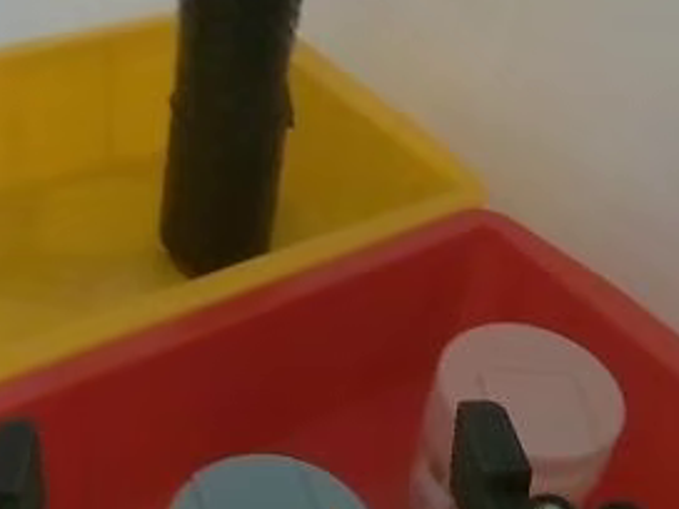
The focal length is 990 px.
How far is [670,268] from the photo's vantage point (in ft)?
1.26

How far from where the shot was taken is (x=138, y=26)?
428 mm

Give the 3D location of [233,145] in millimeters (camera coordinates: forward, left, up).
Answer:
(361, 40, 40)

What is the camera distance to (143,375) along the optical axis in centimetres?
28.0

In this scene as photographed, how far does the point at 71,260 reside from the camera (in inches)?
15.97

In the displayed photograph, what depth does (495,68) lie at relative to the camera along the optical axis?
1.402 feet

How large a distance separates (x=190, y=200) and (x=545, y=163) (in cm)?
14.9

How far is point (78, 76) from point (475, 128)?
0.581 feet

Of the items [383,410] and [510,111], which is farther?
[510,111]

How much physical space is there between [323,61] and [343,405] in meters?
0.16

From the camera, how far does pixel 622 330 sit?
1.046 feet

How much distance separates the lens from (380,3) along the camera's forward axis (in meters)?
0.47

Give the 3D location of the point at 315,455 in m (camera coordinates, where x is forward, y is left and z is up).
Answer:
(0.341, 0.009, -0.069)

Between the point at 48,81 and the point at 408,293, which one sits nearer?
the point at 408,293

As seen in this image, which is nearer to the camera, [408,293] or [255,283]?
[255,283]

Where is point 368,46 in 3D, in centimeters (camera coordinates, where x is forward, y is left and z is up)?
(48.9, -1.3, 10.3)

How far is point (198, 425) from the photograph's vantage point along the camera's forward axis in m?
0.31

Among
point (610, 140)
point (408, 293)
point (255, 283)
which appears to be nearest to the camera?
point (255, 283)

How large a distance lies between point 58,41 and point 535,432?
266 millimetres

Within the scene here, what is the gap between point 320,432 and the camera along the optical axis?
348mm

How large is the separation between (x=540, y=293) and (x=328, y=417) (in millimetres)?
85

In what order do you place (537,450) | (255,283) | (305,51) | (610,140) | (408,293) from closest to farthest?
1. (537,450)
2. (255,283)
3. (408,293)
4. (610,140)
5. (305,51)
